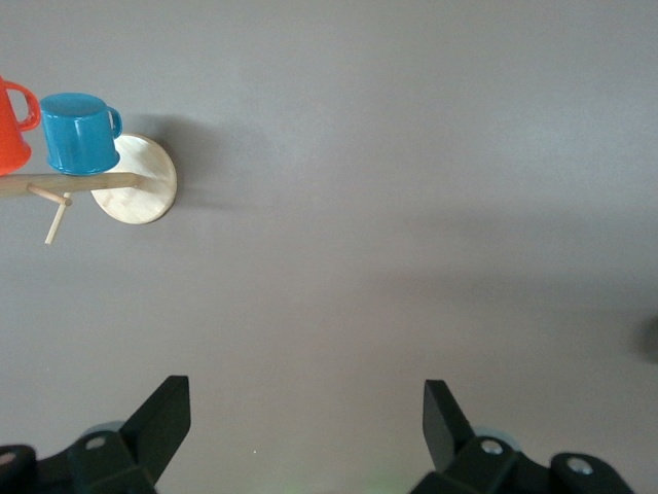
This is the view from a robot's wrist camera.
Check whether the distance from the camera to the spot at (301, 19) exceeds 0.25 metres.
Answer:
yes
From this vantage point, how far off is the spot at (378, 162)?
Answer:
The depth is 56.5 centimetres.
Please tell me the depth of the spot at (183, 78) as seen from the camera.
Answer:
Approximately 55.8 centimetres.
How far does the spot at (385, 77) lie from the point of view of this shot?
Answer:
About 54.2 centimetres from the camera.
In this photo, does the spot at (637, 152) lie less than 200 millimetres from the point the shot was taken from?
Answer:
no
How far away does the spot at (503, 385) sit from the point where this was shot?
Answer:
62.2 centimetres or so.
